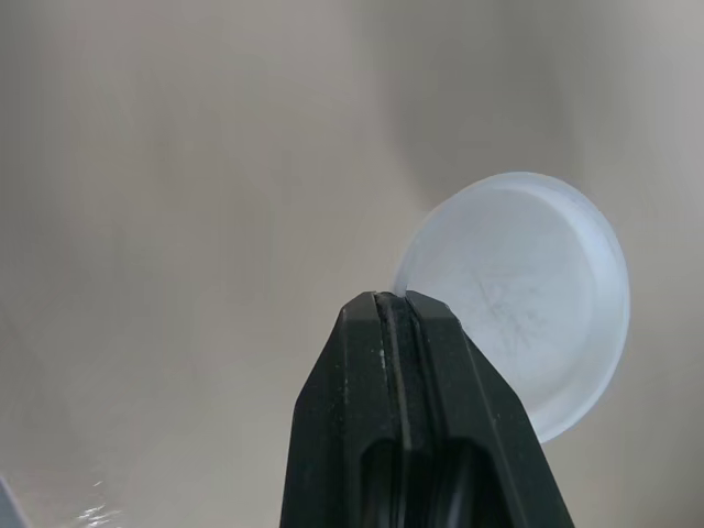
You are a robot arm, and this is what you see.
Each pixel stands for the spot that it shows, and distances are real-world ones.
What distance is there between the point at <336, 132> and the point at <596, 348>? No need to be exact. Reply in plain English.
It comes to 11 centimeters.
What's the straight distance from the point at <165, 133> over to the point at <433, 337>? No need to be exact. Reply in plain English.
13 centimeters
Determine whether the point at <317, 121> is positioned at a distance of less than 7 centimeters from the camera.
no
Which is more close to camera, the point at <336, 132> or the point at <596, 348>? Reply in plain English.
That's the point at <596, 348>.
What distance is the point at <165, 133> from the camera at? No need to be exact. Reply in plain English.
15 centimeters or so.
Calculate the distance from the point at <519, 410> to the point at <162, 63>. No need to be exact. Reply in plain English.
I'd say 16 centimeters.
